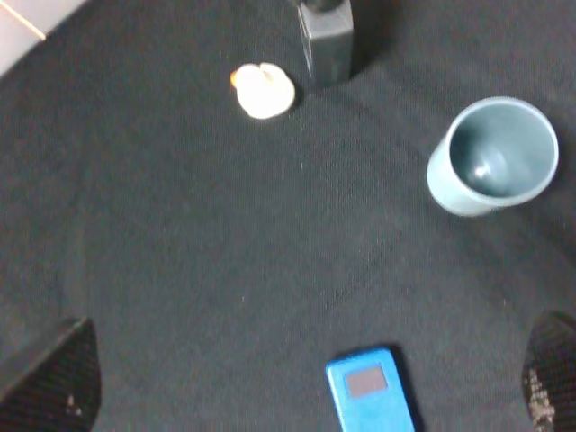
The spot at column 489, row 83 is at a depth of 46.8 centimeters.
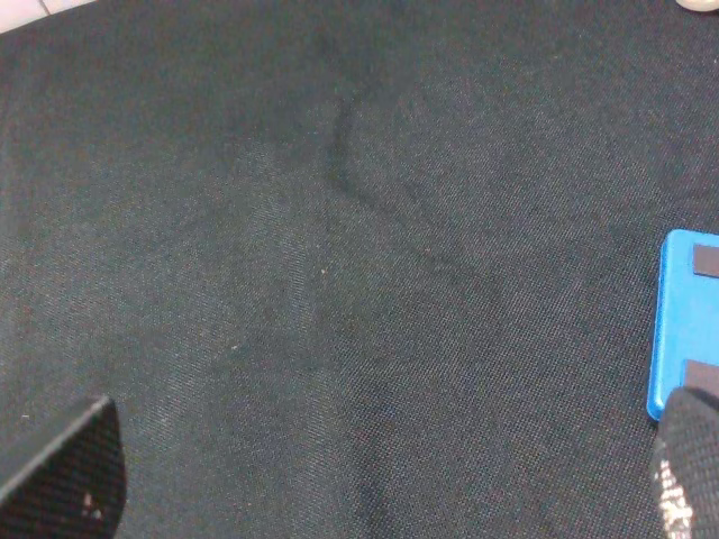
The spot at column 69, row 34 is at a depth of 59.0 centimeters.
